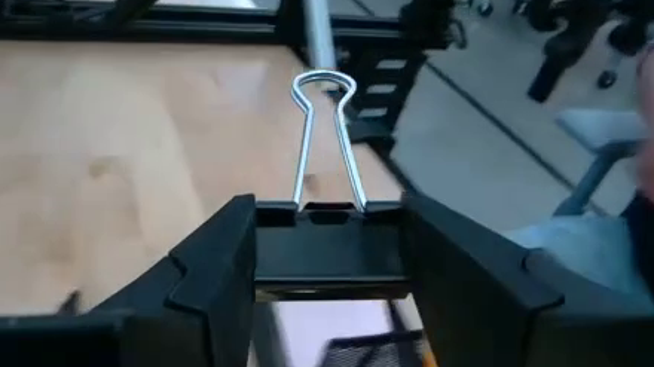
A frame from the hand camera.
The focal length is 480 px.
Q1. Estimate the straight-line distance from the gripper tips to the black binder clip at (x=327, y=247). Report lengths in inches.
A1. Roughly 0.5 inches.

